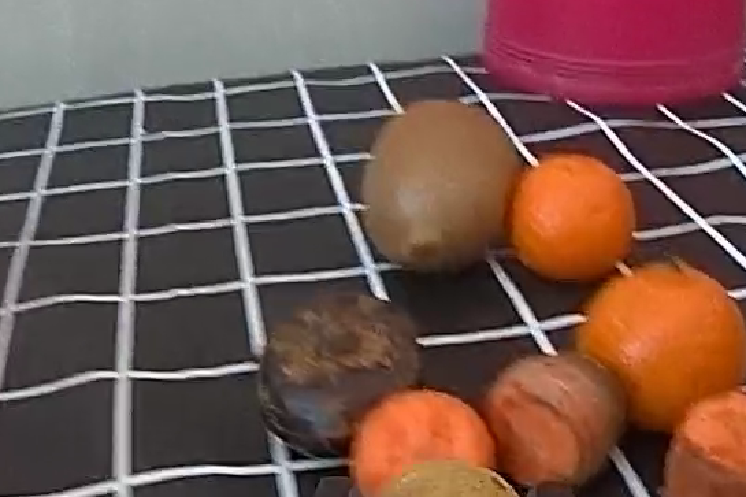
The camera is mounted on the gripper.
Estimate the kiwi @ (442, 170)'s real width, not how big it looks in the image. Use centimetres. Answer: 4.5 cm
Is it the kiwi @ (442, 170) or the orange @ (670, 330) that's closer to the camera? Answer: the orange
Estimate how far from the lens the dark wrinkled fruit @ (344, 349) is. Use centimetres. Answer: 24.0 cm
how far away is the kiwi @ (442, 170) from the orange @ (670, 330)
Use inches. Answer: 3.9 in
